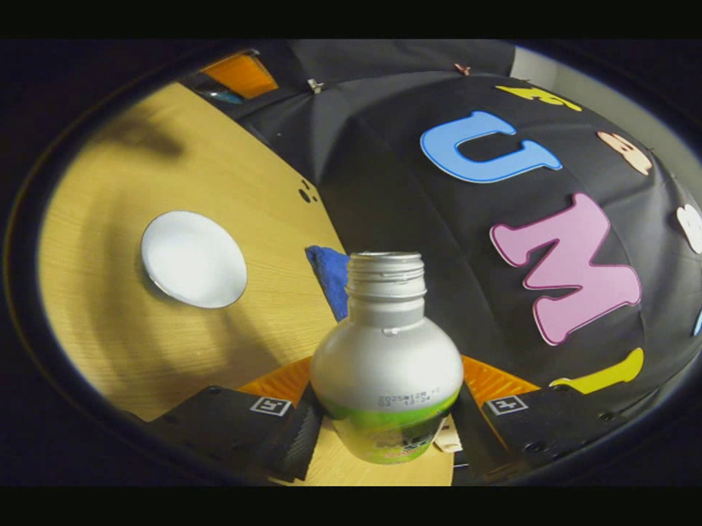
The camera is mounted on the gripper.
Tell me which of the spot at (395, 128) and the spot at (378, 379) is more distant from the lens.

the spot at (395, 128)

Which is closer: the spot at (228, 201), the spot at (466, 339)?

the spot at (228, 201)

How far off is the spot at (500, 237) from whoever took this picture?

386mm

Which sits in front relative to the camera, the spot at (420, 233) or the spot at (358, 354)?

the spot at (358, 354)

distance the spot at (378, 379) and the spot at (228, 201)

283mm

How far from the spot at (358, 354) is the spot at (500, 237)?

447mm

